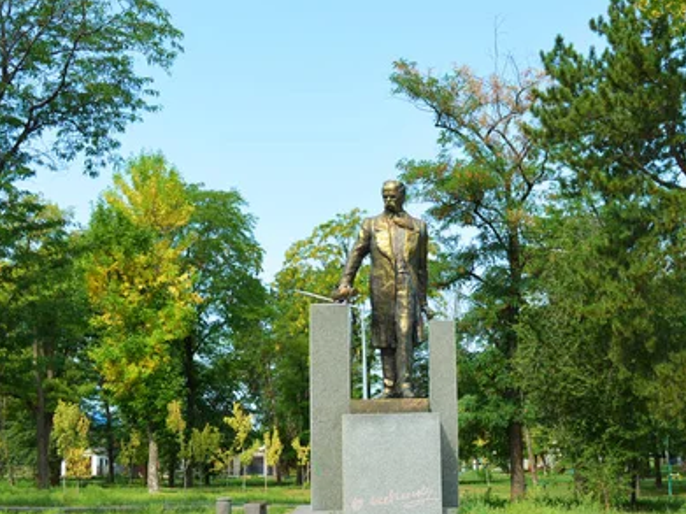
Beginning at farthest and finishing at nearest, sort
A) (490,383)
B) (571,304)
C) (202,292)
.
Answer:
(202,292)
(490,383)
(571,304)

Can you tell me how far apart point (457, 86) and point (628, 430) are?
12.4m

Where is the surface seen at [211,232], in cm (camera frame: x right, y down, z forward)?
(-654, -122, 4941)

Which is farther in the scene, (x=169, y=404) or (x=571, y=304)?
(x=169, y=404)

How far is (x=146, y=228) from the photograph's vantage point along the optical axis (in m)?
41.2

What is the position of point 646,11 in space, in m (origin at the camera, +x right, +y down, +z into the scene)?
(7.24, -5.87, 23.07)

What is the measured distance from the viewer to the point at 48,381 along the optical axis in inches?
1730

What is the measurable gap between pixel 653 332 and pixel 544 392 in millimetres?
3463

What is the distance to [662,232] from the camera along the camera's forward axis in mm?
24406

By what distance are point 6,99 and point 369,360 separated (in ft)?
62.7

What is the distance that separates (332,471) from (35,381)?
33171 mm

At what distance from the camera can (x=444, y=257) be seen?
106 ft

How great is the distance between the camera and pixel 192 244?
156 ft

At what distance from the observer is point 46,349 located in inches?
1688

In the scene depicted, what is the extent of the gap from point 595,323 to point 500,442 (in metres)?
11.7

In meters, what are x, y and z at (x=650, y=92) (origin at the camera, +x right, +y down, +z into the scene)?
(7.83, -4.22, 24.62)

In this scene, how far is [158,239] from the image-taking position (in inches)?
1694

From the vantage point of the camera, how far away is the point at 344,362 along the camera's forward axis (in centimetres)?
1160

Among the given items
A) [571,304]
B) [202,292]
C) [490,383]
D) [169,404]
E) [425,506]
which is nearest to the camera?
[425,506]

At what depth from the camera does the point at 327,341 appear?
38.5 ft

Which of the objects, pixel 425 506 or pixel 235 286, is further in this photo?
pixel 235 286

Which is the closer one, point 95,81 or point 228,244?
point 95,81

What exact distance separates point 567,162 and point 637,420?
720 centimetres
